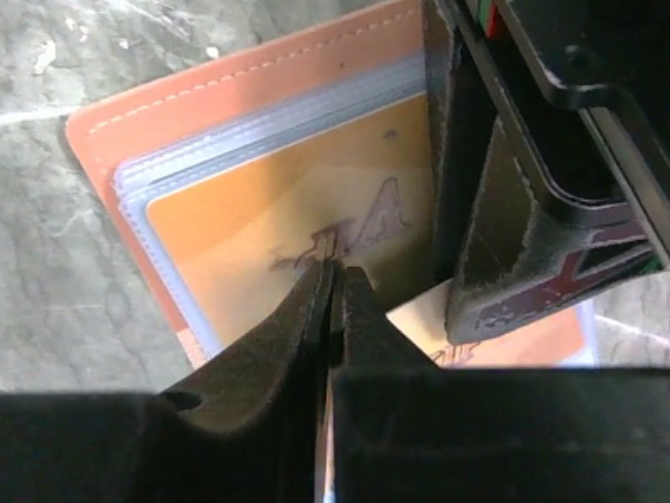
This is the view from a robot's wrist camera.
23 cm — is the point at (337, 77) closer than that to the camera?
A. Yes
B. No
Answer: A. Yes
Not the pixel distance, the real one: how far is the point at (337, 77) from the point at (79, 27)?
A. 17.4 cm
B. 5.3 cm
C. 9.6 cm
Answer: B. 5.3 cm
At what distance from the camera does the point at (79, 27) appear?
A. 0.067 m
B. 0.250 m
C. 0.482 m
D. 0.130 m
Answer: D. 0.130 m
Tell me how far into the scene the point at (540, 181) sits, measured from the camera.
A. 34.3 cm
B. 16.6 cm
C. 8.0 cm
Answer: C. 8.0 cm
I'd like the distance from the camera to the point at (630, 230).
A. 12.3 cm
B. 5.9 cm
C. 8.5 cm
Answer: C. 8.5 cm
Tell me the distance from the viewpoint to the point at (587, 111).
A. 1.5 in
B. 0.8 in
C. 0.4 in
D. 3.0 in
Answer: D. 3.0 in
